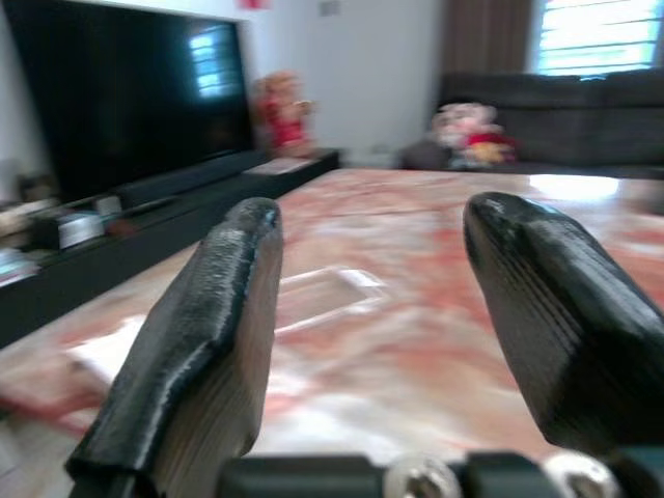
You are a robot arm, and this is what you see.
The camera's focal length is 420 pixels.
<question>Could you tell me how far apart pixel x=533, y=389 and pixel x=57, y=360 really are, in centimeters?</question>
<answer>I get 47.5 cm.</answer>
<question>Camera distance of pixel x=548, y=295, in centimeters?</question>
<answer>About 6.3 cm from the camera.</answer>
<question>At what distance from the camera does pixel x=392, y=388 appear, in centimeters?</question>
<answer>It's 35.0 cm away.</answer>
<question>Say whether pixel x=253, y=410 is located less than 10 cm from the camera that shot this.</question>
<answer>yes</answer>
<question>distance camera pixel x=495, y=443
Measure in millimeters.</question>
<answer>Looks like 291 mm.</answer>
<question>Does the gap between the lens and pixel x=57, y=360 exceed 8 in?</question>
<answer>yes</answer>
